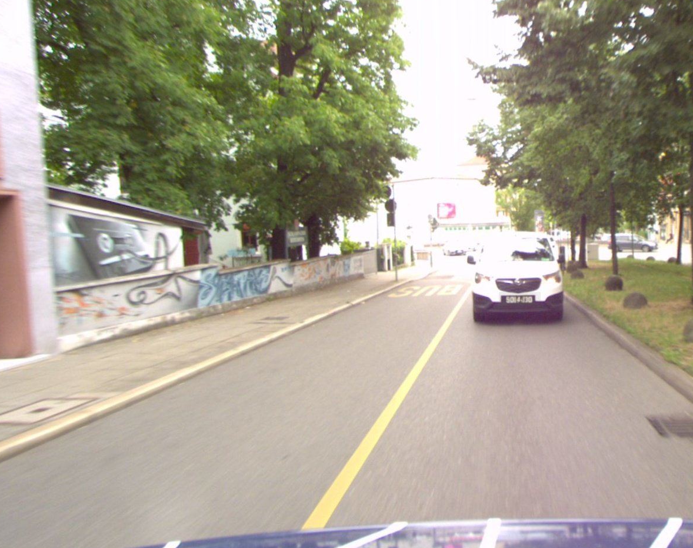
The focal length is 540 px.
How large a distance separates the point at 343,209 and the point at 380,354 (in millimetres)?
14268

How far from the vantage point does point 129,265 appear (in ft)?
37.3

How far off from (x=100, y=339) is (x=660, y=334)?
889 centimetres

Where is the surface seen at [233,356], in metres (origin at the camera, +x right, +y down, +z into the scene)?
(-1.55, 1.26, 9.21)

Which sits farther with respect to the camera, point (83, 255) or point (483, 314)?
point (83, 255)

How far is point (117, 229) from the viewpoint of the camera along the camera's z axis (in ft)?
36.6

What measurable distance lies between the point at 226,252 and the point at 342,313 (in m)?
19.6

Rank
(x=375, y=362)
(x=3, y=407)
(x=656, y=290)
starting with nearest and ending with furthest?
(x=3, y=407) → (x=375, y=362) → (x=656, y=290)

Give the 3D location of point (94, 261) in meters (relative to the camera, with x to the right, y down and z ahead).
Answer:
(-3.94, -0.24, 10.55)

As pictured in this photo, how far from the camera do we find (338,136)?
1632 cm

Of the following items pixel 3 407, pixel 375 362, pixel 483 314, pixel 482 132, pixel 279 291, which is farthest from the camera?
pixel 482 132

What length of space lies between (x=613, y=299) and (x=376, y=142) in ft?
29.2

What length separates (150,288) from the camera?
38.0 ft

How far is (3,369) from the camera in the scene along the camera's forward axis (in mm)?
8849

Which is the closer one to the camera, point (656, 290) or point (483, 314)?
point (483, 314)

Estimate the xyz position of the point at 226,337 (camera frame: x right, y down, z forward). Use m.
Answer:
(-1.96, 1.14, 10.89)

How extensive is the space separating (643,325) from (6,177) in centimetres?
915

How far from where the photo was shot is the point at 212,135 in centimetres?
1536

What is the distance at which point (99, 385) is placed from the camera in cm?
784

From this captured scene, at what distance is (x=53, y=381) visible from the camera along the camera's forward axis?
810 centimetres

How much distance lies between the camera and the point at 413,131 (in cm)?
2008

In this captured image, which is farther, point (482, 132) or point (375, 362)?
point (482, 132)

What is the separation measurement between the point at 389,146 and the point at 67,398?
1409cm
